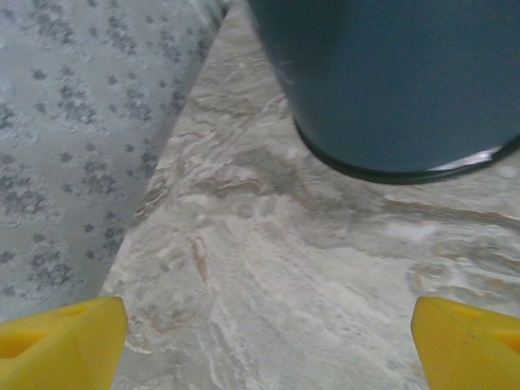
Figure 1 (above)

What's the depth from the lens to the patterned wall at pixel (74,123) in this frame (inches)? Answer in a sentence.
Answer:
The depth of the patterned wall at pixel (74,123) is 14.0 inches.
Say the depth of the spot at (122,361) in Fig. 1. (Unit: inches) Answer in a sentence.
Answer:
Looking through the camera, the spot at (122,361) in Fig. 1 is about 11.4 inches away.
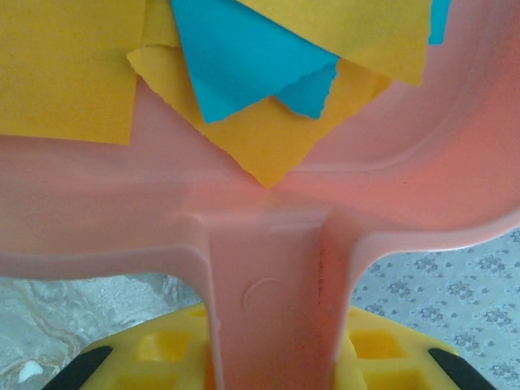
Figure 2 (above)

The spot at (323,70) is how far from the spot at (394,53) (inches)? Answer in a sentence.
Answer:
Between the spot at (394,53) and the spot at (323,70), the distance is 0.7 inches.
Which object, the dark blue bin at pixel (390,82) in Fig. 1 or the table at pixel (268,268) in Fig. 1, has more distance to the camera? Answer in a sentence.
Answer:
When the dark blue bin at pixel (390,82) in Fig. 1 and the table at pixel (268,268) in Fig. 1 are compared by camera distance, the farther is the table.
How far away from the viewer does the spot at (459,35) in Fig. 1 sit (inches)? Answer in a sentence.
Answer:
From the lens, the spot at (459,35) in Fig. 1 is about 5.9 inches away.
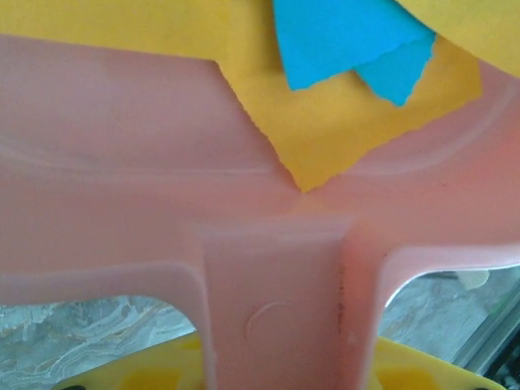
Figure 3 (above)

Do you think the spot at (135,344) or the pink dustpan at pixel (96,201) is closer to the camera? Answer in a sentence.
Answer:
Of the two, the spot at (135,344) and the pink dustpan at pixel (96,201), the one nearest the camera is the pink dustpan at pixel (96,201).
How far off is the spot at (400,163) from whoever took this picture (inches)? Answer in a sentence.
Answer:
From where the picture was taken, the spot at (400,163) is about 3.3 inches away.
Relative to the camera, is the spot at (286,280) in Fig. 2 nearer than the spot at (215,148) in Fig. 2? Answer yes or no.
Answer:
yes
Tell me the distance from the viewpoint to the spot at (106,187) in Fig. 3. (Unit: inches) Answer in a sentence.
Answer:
The camera is separated from the spot at (106,187) in Fig. 3 by 3.0 inches.
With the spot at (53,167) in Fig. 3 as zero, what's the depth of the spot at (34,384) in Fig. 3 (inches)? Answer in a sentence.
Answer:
The depth of the spot at (34,384) in Fig. 3 exceeds that of the spot at (53,167) in Fig. 3 by 8.4 inches.
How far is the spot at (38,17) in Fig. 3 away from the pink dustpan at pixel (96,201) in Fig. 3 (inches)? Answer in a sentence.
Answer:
The straight-line distance between the spot at (38,17) in Fig. 3 and the pink dustpan at pixel (96,201) in Fig. 3 is 1.3 inches.
